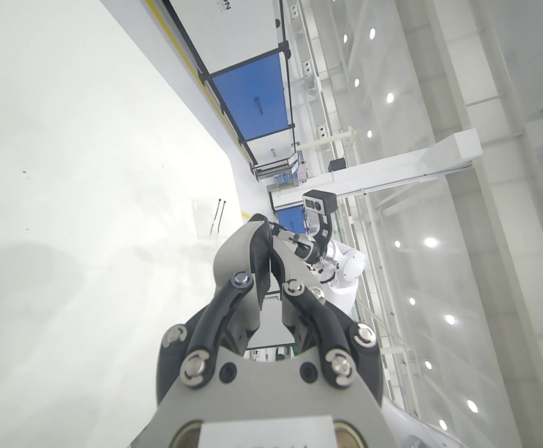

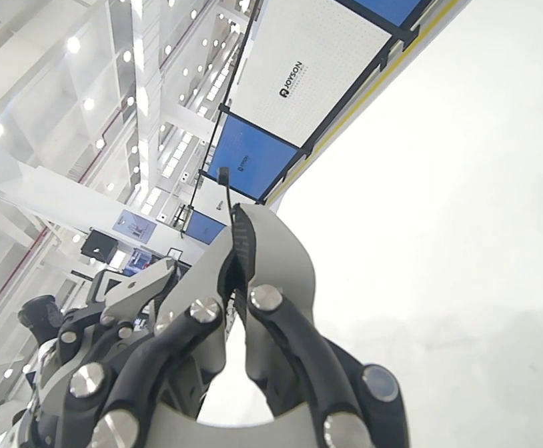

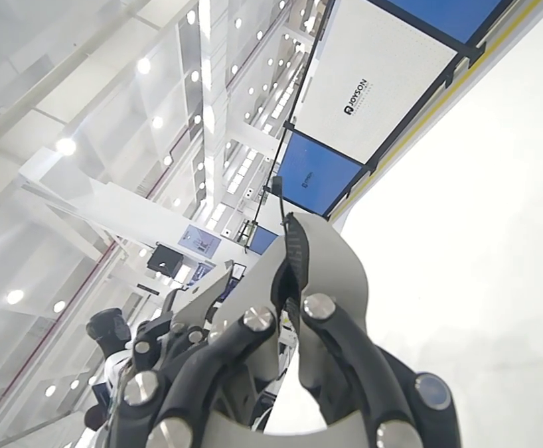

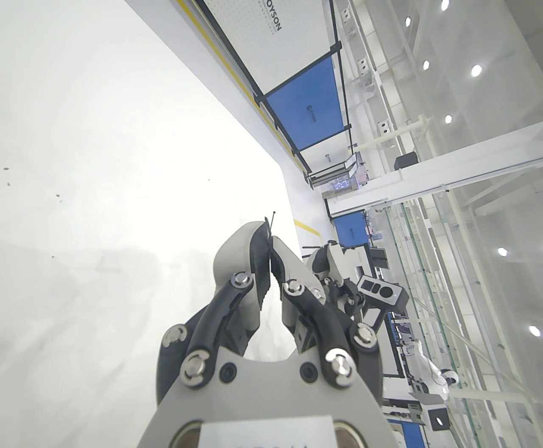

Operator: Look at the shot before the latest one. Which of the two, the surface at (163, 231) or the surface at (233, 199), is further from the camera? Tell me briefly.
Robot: Farther: the surface at (233, 199)
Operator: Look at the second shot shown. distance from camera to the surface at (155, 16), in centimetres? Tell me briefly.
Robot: Looks like 521 cm.
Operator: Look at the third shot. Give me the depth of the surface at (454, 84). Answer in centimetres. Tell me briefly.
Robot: 203 cm, roughly.
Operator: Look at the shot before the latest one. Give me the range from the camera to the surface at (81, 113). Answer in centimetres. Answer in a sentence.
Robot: Its depth is about 425 cm.
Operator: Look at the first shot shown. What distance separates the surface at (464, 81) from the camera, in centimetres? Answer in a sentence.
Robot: It's 228 cm away.
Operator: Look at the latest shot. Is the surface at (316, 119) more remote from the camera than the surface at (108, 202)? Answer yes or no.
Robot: Yes.
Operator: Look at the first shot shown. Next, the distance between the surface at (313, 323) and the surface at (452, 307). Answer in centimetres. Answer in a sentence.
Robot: My estimate is 420 cm.
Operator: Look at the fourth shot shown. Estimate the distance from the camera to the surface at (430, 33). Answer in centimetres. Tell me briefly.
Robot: Close to 298 cm.
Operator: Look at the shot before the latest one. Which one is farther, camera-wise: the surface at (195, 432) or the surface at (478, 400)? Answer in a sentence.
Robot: The surface at (478, 400) is farther.
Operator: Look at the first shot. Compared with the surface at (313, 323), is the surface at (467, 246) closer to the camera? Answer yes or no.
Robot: No.
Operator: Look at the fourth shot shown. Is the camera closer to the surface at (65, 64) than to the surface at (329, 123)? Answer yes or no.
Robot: Yes.
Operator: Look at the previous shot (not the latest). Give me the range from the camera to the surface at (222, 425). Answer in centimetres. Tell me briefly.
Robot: Somewhere near 7 cm.
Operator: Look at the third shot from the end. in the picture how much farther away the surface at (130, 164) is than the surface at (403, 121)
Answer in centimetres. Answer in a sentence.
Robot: I'd say 578 cm.
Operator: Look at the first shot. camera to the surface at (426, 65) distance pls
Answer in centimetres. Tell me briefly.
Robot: Around 268 cm.
